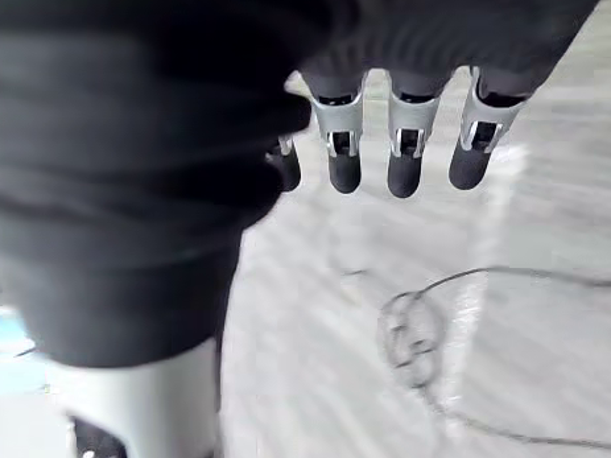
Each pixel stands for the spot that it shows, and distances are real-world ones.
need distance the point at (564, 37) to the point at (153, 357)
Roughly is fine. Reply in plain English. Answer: My estimate is 10 cm.
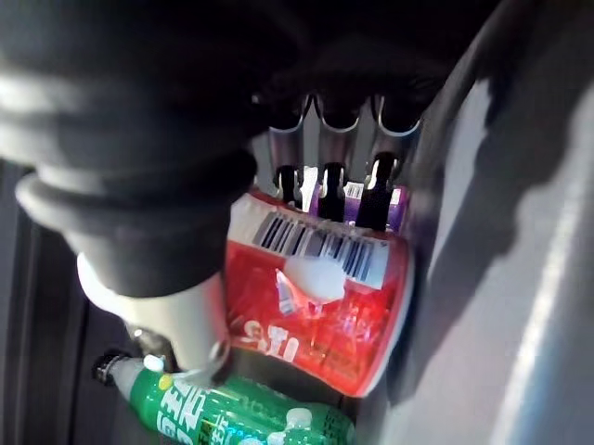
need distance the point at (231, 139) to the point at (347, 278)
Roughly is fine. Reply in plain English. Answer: My estimate is 6 cm.
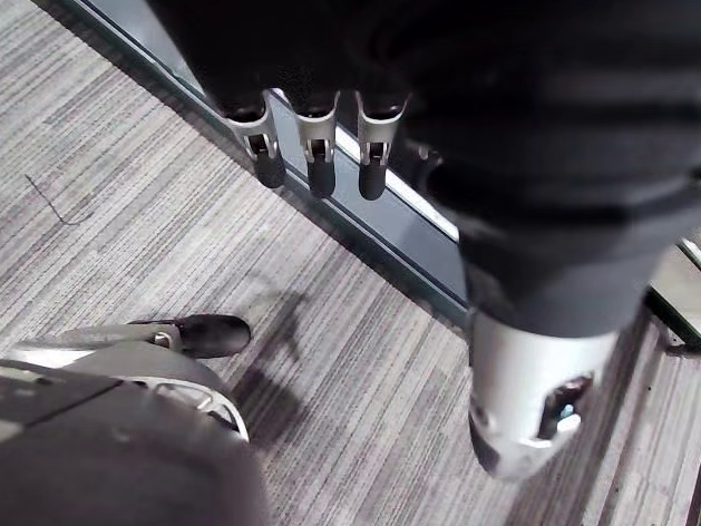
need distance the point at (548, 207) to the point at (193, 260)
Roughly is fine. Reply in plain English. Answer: My estimate is 58 cm.
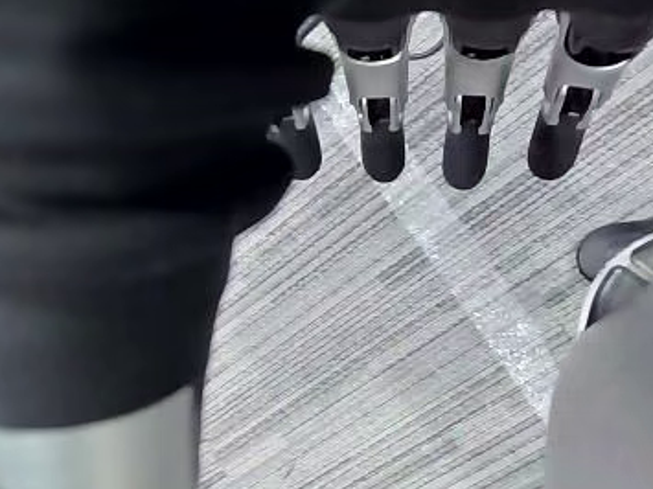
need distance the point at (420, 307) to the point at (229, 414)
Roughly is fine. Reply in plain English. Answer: My estimate is 29 cm.
